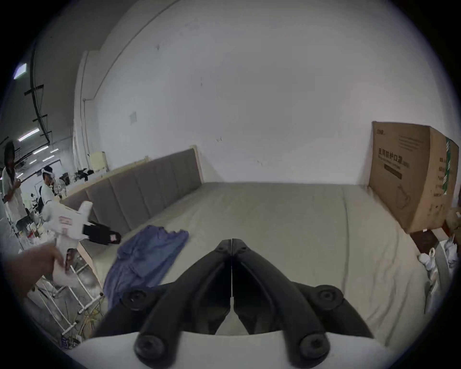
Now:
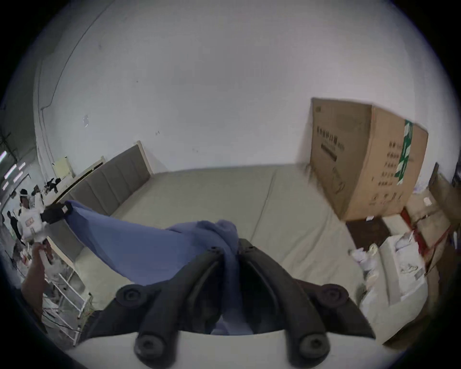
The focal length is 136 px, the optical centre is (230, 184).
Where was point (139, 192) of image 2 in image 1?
[191, 198]
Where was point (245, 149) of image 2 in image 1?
[313, 166]
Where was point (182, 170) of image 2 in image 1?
[240, 182]
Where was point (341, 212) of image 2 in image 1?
[407, 224]
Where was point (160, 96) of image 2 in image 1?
[227, 101]
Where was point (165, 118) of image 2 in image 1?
[231, 124]
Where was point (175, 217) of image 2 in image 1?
[249, 228]
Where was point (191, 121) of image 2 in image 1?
[260, 131]
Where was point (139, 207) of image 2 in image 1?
[194, 213]
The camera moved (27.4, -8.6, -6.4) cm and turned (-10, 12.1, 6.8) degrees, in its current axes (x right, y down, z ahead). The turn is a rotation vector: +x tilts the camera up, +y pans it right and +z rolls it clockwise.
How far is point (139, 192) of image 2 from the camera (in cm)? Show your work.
Match in image 1: (191, 198)
Lens distortion: too large to triangulate
Estimated depth ≈ 100.2 cm
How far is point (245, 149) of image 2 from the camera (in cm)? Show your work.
Match in image 1: (313, 166)
Lens distortion: too large to triangulate
Estimated depth ≈ 101.5 cm
